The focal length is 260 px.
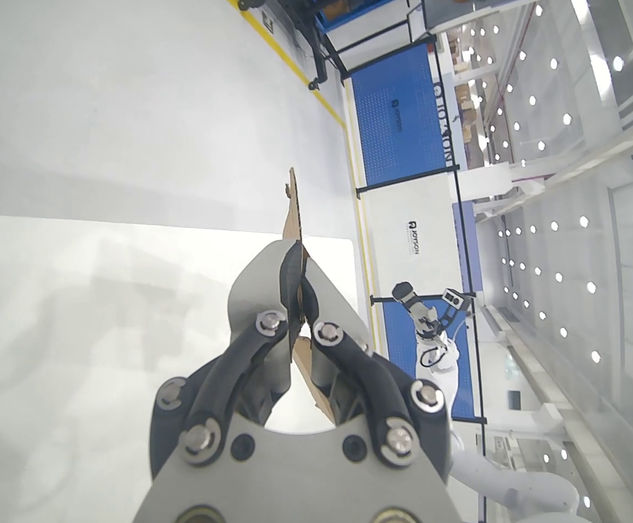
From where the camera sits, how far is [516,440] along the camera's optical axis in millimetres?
4485

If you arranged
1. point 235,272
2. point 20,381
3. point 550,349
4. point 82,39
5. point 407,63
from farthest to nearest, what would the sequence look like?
point 550,349 → point 407,63 → point 82,39 → point 235,272 → point 20,381

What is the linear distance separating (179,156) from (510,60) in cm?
546.7

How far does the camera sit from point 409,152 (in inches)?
126.13

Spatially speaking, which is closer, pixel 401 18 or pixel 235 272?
pixel 235 272

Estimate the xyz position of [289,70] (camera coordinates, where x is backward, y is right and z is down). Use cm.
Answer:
(-205.2, -21.5, -153.3)

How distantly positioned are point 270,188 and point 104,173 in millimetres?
959

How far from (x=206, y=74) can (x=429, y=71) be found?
9.589ft

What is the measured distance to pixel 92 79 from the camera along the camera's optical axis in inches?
29.46

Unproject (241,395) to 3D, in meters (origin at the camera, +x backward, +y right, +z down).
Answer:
(-0.072, -0.021, 0.038)

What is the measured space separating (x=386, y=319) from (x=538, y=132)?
3.98 m

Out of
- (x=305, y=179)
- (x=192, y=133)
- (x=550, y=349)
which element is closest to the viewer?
(x=192, y=133)

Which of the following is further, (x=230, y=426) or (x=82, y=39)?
(x=82, y=39)

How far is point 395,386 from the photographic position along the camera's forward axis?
72mm

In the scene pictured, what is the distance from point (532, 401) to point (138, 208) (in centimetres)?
682.7

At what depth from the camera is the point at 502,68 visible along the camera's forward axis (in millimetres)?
4239

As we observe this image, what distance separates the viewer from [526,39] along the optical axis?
12.646ft

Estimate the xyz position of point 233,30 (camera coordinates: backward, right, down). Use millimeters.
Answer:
(-1441, -482, -1347)

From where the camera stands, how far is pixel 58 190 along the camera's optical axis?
0.65 m

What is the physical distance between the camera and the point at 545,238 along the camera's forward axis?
4895mm

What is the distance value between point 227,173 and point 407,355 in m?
3.00

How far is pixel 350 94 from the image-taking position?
11.337 feet
